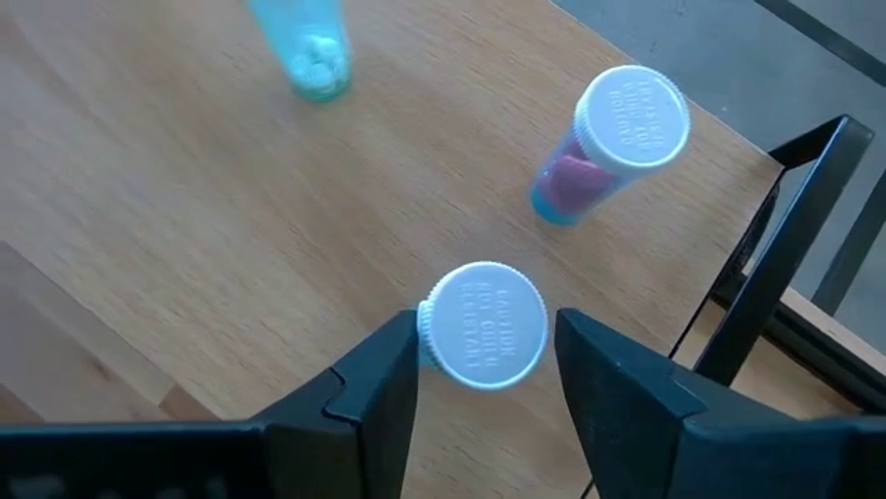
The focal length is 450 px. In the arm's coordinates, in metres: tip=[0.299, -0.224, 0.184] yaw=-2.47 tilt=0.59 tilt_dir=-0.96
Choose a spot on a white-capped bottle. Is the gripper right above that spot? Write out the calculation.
White-capped bottle: at (483, 323)
Going straight down, the gripper lands at: (494, 326)
Error right in the picture ~ -0.004 m
Error up in the picture ~ 0.000 m
Picture right, in the arm's axes = (cos(yaw), sin(yaw)) = (cos(-2.47), sin(-2.47)) = (-0.783, -0.622)
Picture up, in the arm's axes = (-sin(yaw), cos(yaw)) = (0.622, -0.783)
Move = error right * picture right + error up * picture up = -0.004 * (-0.783, -0.622) + 0.000 * (0.622, -0.783) = (0.003, 0.002) m
Target = tip + move = (0.299, -0.224) + (0.003, 0.002) = (0.302, -0.222) m
Distance to move = sqrt(0.003**2 + 0.002**2) = 0.004 m
Lined up (within 0.02 m)? 0.004 < 0.02, so yes
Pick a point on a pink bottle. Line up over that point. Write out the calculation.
Pink bottle: at (608, 146)
Going straight down, the gripper lands at: (494, 326)
Error right in the picture ~ 0.025 m
Error up in the picture ~ 0.040 m
Picture right, in the arm's axes = (cos(yaw), sin(yaw)) = (cos(-2.47), sin(-2.47)) = (-0.783, -0.622)
Picture up, in the arm's axes = (-sin(yaw), cos(yaw)) = (0.622, -0.783)
Move = error right * picture right + error up * picture up = 0.025 * (-0.783, -0.622) + 0.040 * (0.622, -0.783) = (0.005, -0.047) m
Target = tip + move = (0.299, -0.224) + (0.005, -0.047) = (0.304, -0.271) m
Distance to move = sqrt(0.005**2 + (-0.047)**2) = 0.047 m
Lined up already (within 0.02 m)? 0.047 >= 0.02, so no
